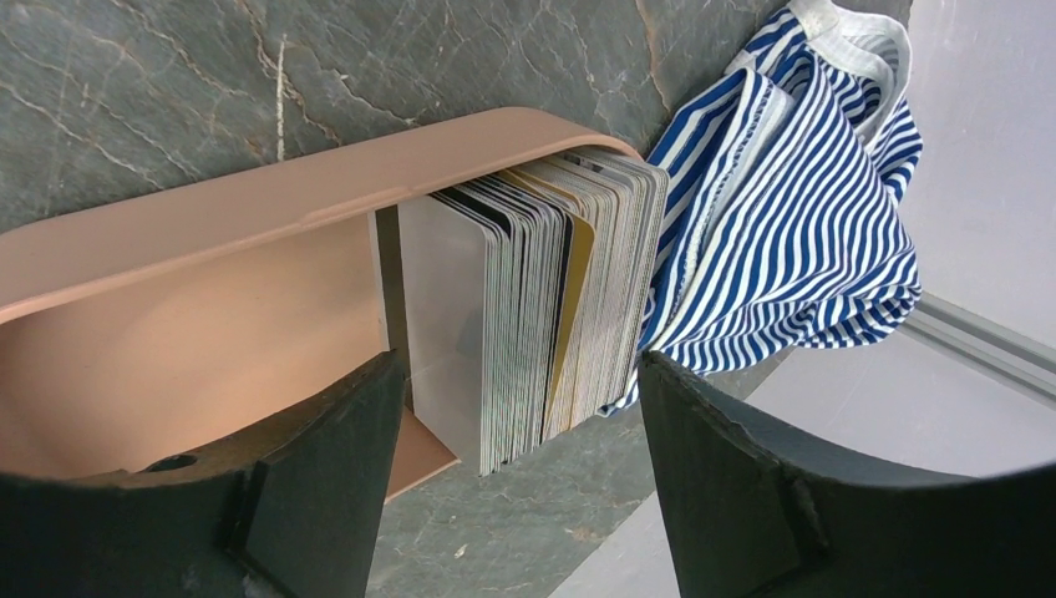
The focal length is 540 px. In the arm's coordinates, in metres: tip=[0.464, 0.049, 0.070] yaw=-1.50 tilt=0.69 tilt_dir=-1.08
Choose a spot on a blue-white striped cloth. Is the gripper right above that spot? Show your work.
Blue-white striped cloth: at (786, 150)
Where the gripper would land: (519, 361)
Gap right in the picture ≈ 0.152 m
Gap up in the picture ≈ 0.021 m
Picture right, in the arm's axes = (cos(yaw), sin(yaw)) = (cos(-1.50), sin(-1.50)) = (0.071, -0.997)
Picture up, in the arm's axes = (-sin(yaw), cos(yaw)) = (0.997, 0.071)
Move = gap right × picture right + gap up × picture up = 0.152 × (0.071, -0.997) + 0.021 × (0.997, 0.071) = (0.032, -0.150) m
Target = tip + move = (0.464, 0.049) + (0.032, -0.150) = (0.496, -0.101) m
Length of the move = √(0.032² + (-0.150)²) = 0.153 m
Lined up (within 0.02 m)? 0.153 ≥ 0.02, so no
